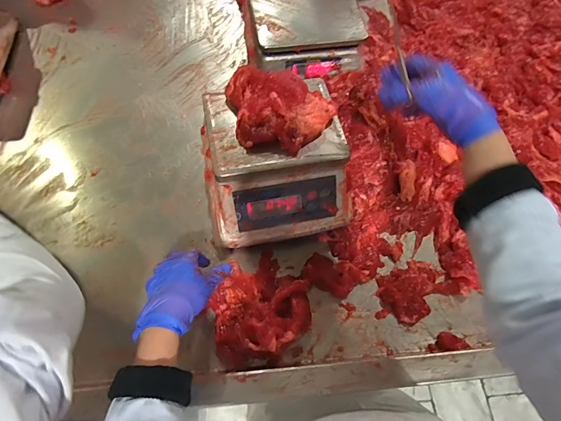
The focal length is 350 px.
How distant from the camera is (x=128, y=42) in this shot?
80.9cm

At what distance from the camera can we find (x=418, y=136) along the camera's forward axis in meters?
0.670

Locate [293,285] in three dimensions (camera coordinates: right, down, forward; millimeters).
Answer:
(21, 117, 546)

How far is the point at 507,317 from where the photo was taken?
12.89 inches

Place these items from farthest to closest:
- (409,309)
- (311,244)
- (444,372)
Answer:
(311,244) > (409,309) > (444,372)

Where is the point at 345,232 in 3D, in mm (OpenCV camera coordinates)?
(116, 39, 621)

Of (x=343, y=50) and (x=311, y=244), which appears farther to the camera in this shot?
(x=343, y=50)

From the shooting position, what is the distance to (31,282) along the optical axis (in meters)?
0.360

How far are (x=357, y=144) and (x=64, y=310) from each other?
0.544 meters

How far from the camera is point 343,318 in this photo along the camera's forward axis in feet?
1.837

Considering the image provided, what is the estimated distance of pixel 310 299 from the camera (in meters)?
0.584

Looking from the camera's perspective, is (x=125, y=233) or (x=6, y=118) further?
(x=6, y=118)

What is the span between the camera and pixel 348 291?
22.75 inches

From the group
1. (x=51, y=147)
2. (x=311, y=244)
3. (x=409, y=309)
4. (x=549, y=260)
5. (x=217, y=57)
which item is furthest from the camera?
(x=217, y=57)

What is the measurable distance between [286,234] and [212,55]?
48.8cm

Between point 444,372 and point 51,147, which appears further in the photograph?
point 51,147

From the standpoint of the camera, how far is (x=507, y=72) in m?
0.700

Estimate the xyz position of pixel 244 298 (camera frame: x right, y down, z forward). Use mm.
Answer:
(-57, 140, 557)

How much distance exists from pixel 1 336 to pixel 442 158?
68.7 centimetres

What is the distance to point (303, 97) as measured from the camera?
1.709ft

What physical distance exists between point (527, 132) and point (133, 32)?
0.860 m

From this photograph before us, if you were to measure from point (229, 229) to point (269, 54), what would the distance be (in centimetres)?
37.7

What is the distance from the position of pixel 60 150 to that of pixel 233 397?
57.1 centimetres
